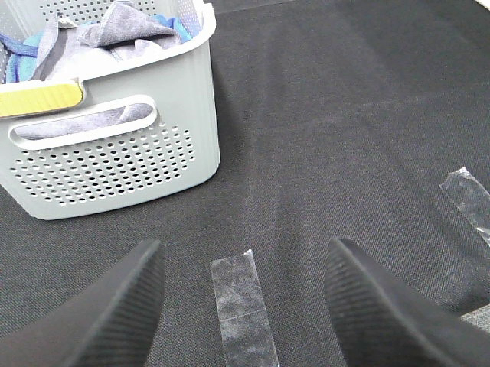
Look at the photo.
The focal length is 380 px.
Compared with the jaws, the grey perforated basket at (77,175) is off to the left.
Along the tool axis, the grey perforated basket at (77,175) sits beyond the tool tip by 24.2cm.
